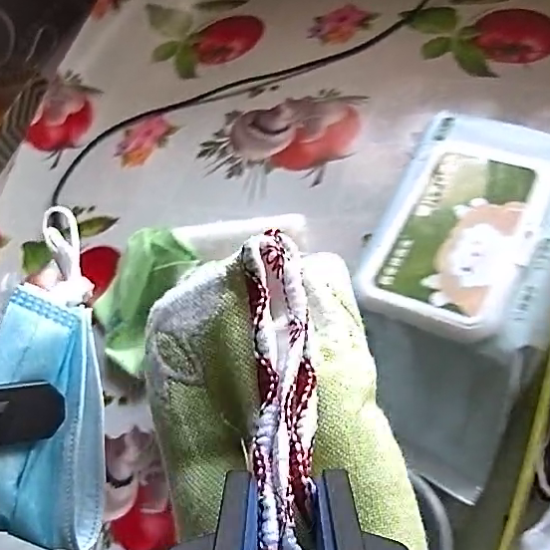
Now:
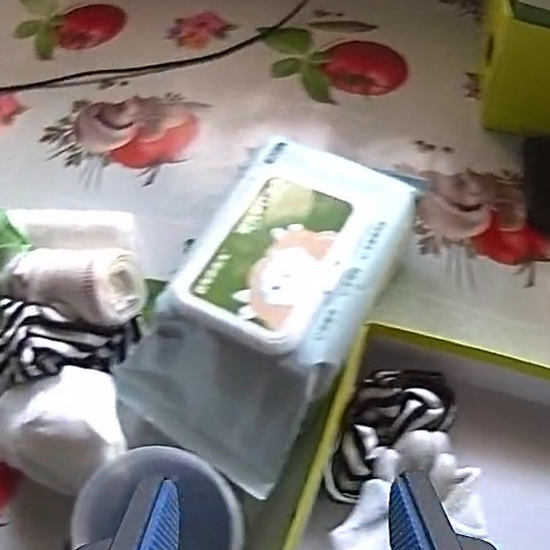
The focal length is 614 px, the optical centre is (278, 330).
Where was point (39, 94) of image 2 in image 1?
[188, 112]
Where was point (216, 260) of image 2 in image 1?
[399, 247]
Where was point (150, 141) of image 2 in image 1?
[312, 141]
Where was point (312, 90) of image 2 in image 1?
[468, 66]
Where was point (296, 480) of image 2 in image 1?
[507, 480]
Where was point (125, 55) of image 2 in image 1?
[269, 61]
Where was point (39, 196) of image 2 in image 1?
[204, 211]
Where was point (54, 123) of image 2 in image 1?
[209, 137]
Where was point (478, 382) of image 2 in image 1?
out of view
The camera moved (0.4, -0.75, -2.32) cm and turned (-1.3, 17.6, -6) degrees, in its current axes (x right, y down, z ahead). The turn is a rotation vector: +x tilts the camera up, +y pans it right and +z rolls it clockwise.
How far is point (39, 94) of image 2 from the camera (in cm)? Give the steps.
Match in image 1: (188, 112)
Lens distortion: too large to triangulate
Depth ≈ 44.6 cm
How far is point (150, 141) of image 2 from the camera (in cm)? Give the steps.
Match in image 1: (312, 141)
Lens distortion: too large to triangulate
Depth ≈ 40.9 cm
